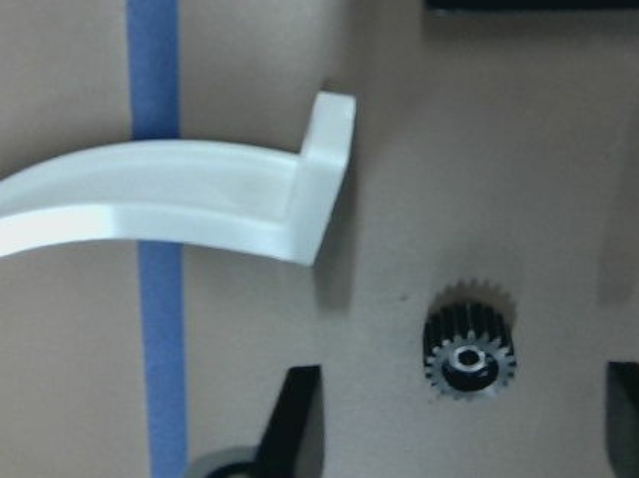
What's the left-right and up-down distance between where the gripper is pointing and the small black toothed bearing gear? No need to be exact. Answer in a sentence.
Go 2 mm to the right and 7 mm up.

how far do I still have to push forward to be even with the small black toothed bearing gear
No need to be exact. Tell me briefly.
6 mm along the approach axis.

